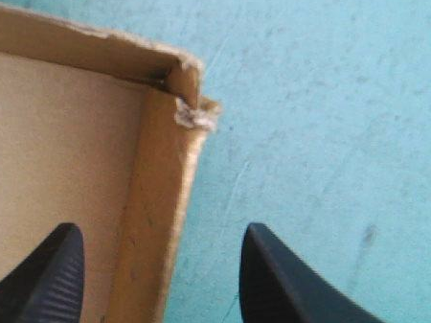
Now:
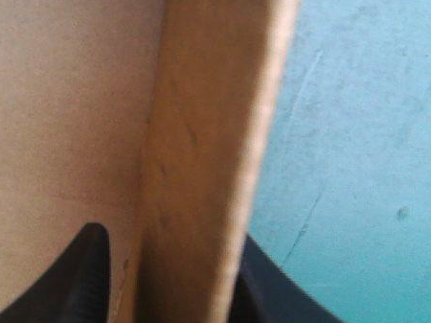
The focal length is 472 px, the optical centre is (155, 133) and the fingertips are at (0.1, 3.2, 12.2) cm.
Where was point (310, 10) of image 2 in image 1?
[240, 132]
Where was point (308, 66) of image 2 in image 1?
[239, 171]
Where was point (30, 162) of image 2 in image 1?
[34, 236]
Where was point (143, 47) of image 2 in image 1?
[122, 155]
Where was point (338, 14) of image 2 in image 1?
[259, 136]
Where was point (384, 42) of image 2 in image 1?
[291, 157]
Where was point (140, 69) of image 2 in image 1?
[119, 170]
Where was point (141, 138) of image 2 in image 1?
[119, 219]
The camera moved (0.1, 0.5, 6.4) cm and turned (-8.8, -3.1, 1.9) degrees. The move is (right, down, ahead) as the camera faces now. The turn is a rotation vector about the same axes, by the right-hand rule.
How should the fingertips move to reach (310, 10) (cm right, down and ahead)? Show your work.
In image 1: (240, 132)
Lens distortion: small
Corrected for the turn = (240, 132) rotated by (8.8, 3.1, -1.9) degrees = (267, 55)
Shift in y = 55 - 10 = 45 px
Pixels from centre = 55 - 133 = -78 px
Depth = (focal length * move down - pixels from centre * move ahead) / shift = (472 * 0.5 - (-78) * 6.4) / 45 = (236 - (-499.2)) / 45 = 735.2 / 45 = 16.3 cm
Right of the camera = (x - centre x) * depth / focal length = (310 - 155) * 16.3 / 472 = 5.4 cm
Down from the camera = (y - centre y) * depth / focal length = (10 - 133) * 16.3 / 472 = -4.2 cm
From the fingertips = (right, down, depth) - fingertips = (5.4, -4.2, 16.3) - (0.1, 3.2, 12.2) = (5.3, -7.4, 4.1) cm
Between the fingers? no
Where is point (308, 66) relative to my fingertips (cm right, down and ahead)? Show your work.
In image 1: (239, 171)
Lens distortion: small
Corrected for the turn = (239, 171) rotated by (8.8, 3.1, -1.9) degrees = (266, 95)
Shift in x = 266 - 308 = -42 px
Pixels from centre = 266 - 155 = 111 px
Depth = (focal length * move right - pixels from centre * move ahead) / shift = (472 * 0.1 - 111 * 6.4) / (-42) = (47.2 - 710.4) / (-42) = -663.2 / (-42) = 15.8 cm
Right of the camera = (x - centre x) * depth / focal length = (308 - 155) * 15.8 / 472 = 5.1 cm
Down from the camera = (y - centre y) * depth / focal length = (66 - 133) * 15.8 / 472 = -2.2 cm
From the fingertips = (right, down, depth) - fingertips = (5.1, -2.2, 15.8) - (0.1, 3.2, 12.2) = (5.0, -5.4, 3.6) cm
Between the fingers? no
